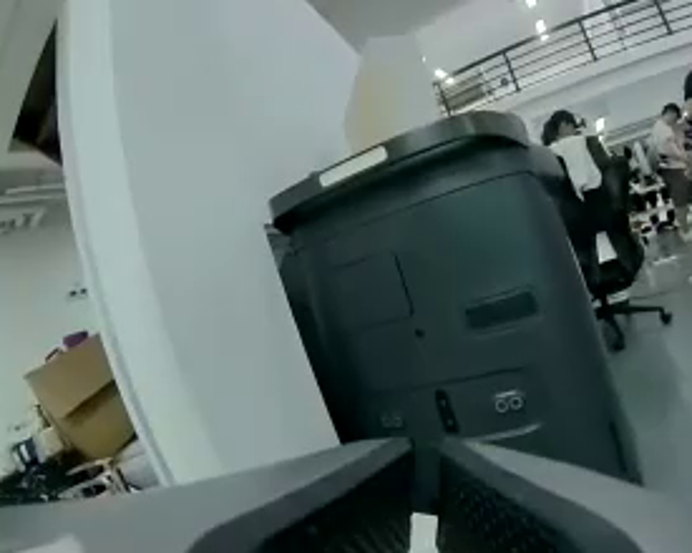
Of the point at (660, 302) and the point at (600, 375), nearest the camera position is the point at (600, 375).
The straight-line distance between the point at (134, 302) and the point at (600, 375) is 78.9 cm.
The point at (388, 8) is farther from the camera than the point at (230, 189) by 465.2 cm.
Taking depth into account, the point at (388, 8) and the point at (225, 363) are 653.4 cm apart.
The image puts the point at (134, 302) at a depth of 59.3 cm.
